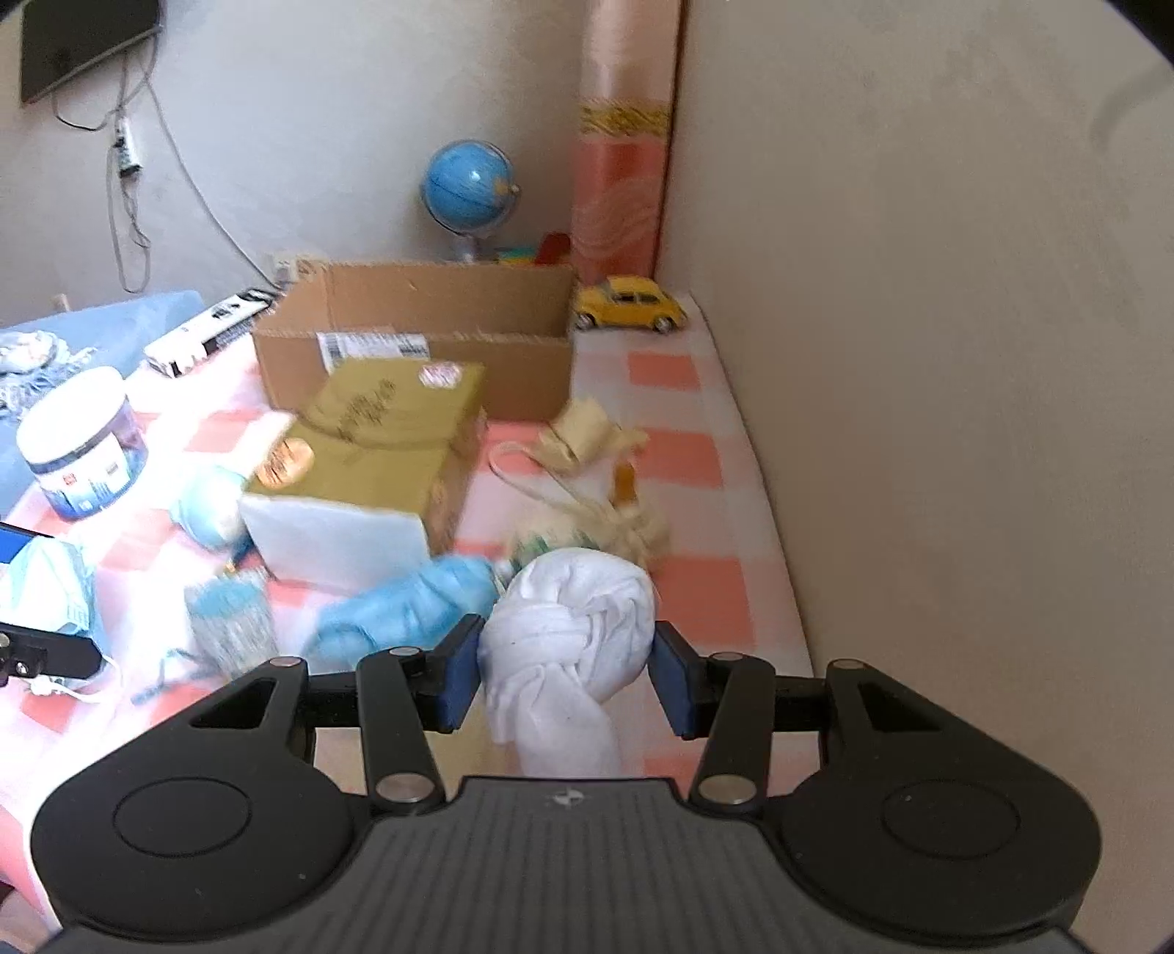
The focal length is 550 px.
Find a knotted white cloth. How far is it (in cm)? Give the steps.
Position in the image: (569, 634)
Edge pixels: (479, 644), (633, 679)
Apparent span = √((633 - 479)² + (679 - 644)²) = 158 px
Actual span ≈ 3.7 cm
Distance from the camera = focal length × actual span / apparent span = 550 × 3.7 / 158 = 12.9 cm
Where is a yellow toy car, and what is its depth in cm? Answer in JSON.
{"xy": [625, 303], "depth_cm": 47.5}
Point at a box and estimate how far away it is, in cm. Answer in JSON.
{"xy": [503, 319], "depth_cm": 44.4}
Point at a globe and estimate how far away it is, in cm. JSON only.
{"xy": [470, 190], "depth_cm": 98.2}
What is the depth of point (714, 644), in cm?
24.4
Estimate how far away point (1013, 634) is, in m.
0.12
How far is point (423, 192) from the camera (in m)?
1.02
